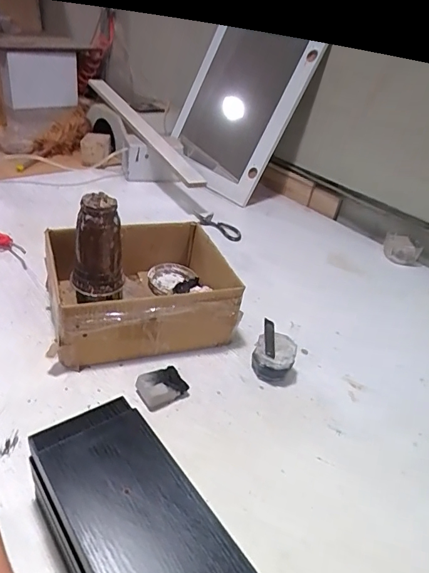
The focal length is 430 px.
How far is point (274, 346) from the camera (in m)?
0.717
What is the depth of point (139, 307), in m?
0.765
